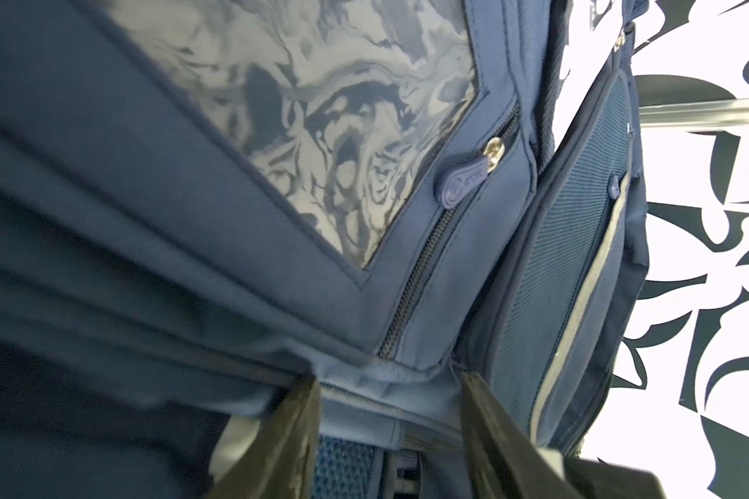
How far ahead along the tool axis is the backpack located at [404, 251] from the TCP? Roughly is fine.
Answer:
Approximately 3 centimeters.
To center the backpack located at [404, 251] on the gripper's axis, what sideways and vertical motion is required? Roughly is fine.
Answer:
1 centimeter right; 3 centimeters up.
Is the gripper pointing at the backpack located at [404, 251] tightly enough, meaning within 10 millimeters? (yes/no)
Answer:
no
